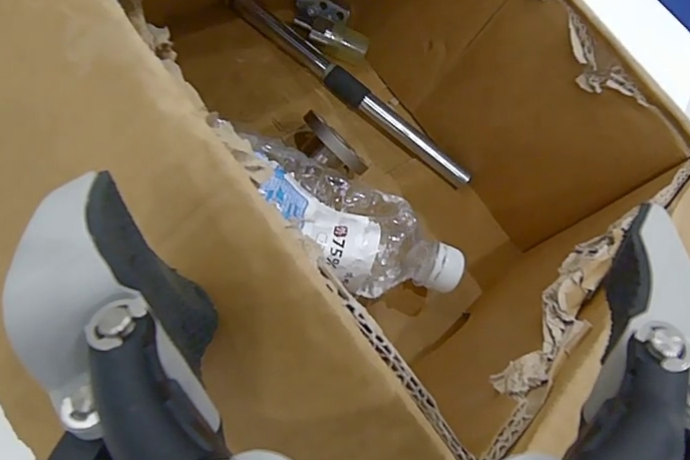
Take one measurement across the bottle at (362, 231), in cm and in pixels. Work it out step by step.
Physical span ≈ 12.9 cm
Opposite edges: (258, 135), (420, 285)
Apparent span = √((420 − 258)² + (285 − 135)²) = 221 px
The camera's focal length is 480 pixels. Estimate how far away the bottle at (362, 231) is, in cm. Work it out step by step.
Depth = focal length × physical span / apparent span = 480 × 12.9 / 221 = 28.0 cm
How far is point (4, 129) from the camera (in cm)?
14.6
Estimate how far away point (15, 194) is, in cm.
14.5
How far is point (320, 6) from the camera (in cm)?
38.3
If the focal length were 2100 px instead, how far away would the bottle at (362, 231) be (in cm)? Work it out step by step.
Depth = focal length × physical span / apparent span = 2100 × 12.9 / 221 = 122.6 cm
